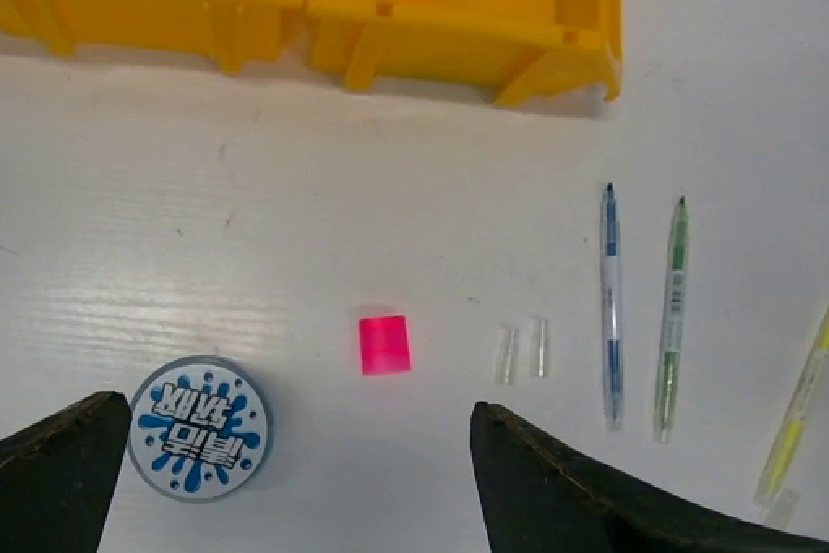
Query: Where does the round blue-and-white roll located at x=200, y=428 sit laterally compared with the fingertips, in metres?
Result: left by 0.046 metres
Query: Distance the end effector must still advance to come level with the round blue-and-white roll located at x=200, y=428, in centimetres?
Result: 6.2 centimetres
